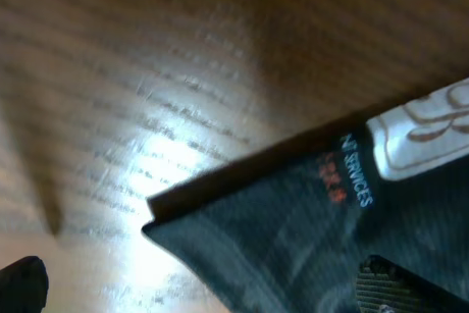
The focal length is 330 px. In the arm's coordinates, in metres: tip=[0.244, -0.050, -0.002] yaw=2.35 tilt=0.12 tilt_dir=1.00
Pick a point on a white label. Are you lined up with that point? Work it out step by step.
White label: at (456, 121)
Spot straight below the gripper: (199, 246)
Error right in the picture ≈ 0.063 m
Error up in the picture ≈ 0.044 m
Picture right, in the arm's axes = (cos(yaw), sin(yaw)) = (cos(2.35), sin(2.35)) = (-0.703, 0.711)
Picture up, in the arm's axes = (-sin(yaw), cos(yaw)) = (-0.711, -0.703)
Move = error right · picture right + error up · picture up = 0.063 · (-0.703, 0.711) + 0.044 · (-0.711, -0.703) = (-0.076, 0.014) m
Goal = tip + move = (0.244, -0.050) + (-0.076, 0.014) = (0.168, -0.036) m
Length of the move = √((-0.076)² + 0.014²) = 0.077 m
Lined up (within 0.02 m)? 0.077 ≥ 0.02, so no
